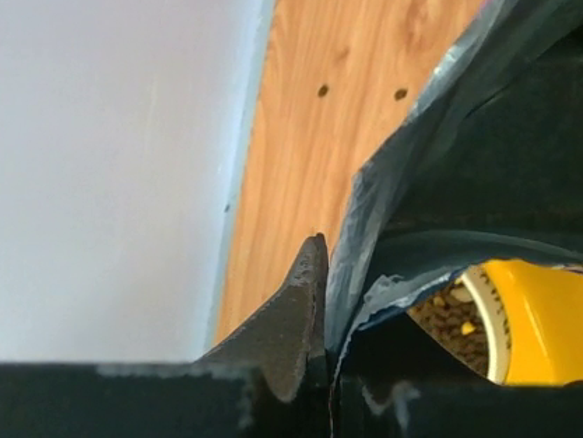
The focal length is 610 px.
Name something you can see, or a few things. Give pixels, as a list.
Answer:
- bag (393,186)

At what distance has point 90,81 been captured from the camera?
47.1 cm

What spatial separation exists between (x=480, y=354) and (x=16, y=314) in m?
0.36

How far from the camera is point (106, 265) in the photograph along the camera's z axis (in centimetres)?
54.6

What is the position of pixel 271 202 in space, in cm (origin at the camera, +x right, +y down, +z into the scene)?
(-1.6, -1.6, 55.0)

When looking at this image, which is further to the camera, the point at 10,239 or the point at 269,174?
the point at 269,174

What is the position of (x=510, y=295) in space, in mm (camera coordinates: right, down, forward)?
(130, 45, 352)

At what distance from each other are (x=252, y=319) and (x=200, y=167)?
48.8cm

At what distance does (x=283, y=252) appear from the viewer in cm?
54.7

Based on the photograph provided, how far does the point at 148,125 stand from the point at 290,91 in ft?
0.40

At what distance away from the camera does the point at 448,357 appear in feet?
0.25

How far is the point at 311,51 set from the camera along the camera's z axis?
0.50 meters

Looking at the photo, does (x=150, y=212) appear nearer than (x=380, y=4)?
No

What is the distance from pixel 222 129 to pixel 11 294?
0.736 ft

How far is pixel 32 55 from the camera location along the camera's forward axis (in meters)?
0.44

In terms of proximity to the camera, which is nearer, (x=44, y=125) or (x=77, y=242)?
(x=44, y=125)

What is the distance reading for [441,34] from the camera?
40.8cm

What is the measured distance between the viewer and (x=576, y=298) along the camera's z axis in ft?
1.14
